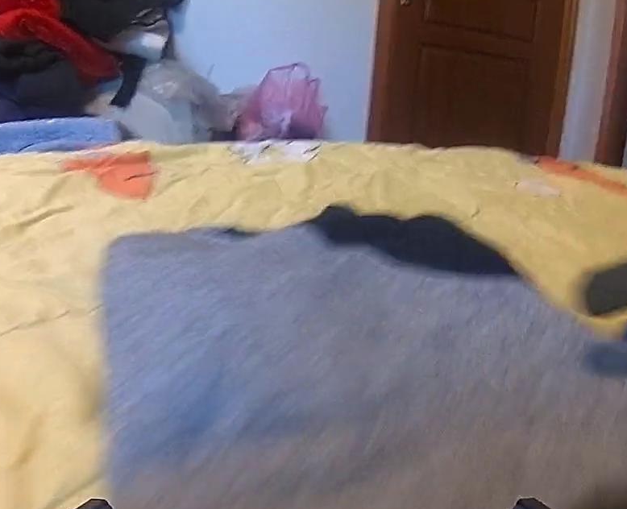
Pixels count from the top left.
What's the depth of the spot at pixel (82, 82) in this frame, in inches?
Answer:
66.0 inches
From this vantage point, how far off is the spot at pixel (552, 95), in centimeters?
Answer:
261.6 centimeters
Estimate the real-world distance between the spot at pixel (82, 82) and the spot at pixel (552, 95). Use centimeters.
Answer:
201.7 centimeters
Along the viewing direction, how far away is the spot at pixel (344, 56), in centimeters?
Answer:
240.7 centimeters
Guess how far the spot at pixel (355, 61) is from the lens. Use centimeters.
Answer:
242.7 centimeters
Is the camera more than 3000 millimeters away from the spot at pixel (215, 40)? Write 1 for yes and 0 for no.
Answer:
0
